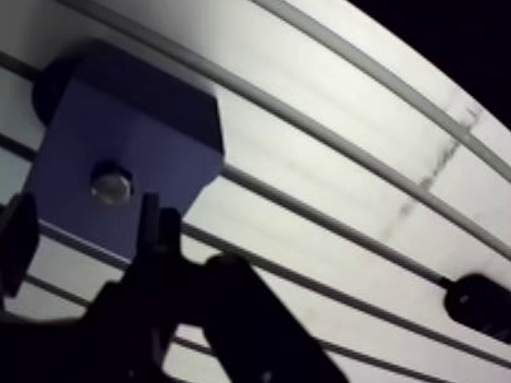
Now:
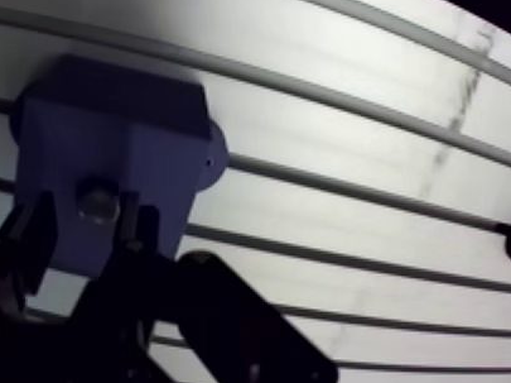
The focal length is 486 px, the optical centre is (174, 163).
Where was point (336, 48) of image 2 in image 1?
[340, 93]
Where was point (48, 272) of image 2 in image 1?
hidden
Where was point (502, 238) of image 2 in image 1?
[443, 291]
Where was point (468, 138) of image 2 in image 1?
[435, 197]
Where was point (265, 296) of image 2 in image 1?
hidden
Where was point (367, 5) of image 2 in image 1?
[377, 62]
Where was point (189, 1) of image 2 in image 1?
[224, 21]
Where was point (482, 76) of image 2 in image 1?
[460, 147]
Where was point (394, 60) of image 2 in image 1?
[388, 115]
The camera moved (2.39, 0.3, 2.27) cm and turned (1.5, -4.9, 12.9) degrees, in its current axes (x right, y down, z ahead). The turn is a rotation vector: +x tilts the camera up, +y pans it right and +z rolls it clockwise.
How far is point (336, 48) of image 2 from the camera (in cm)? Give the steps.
Same point in image 1: (340, 93)
Lens distortion: too large to triangulate
Estimated depth ≈ 23.7 cm
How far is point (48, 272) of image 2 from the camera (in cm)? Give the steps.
Same point in image 1: hidden, so can't triangulate
Estimated depth ≈ 30.5 cm
